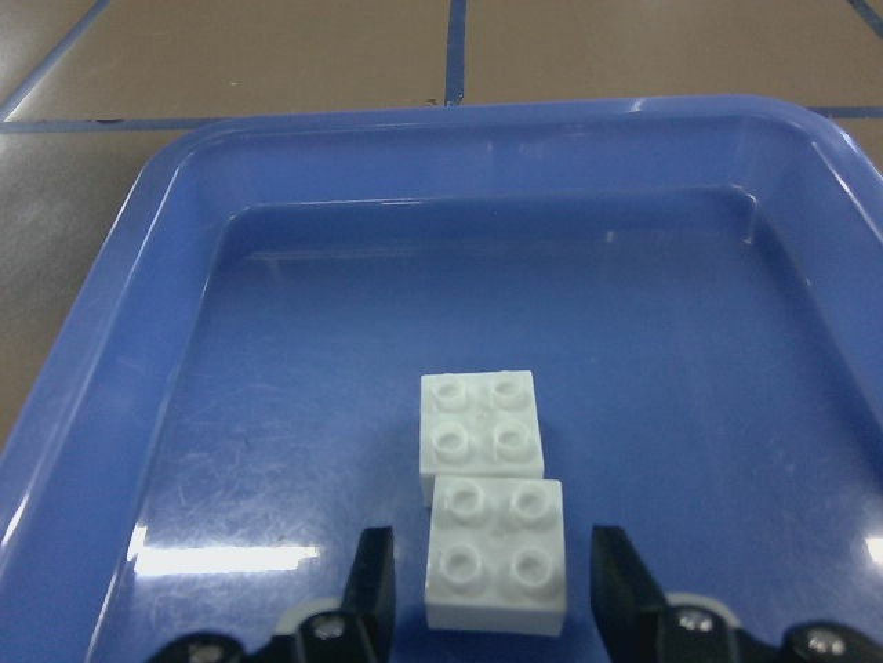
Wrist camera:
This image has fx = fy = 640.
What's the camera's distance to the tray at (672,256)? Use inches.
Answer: ~9.5 inches
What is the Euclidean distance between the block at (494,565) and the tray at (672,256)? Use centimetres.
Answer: ~14.7 centimetres
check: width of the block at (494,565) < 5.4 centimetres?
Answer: Yes
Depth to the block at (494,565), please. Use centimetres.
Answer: ~14.6 centimetres
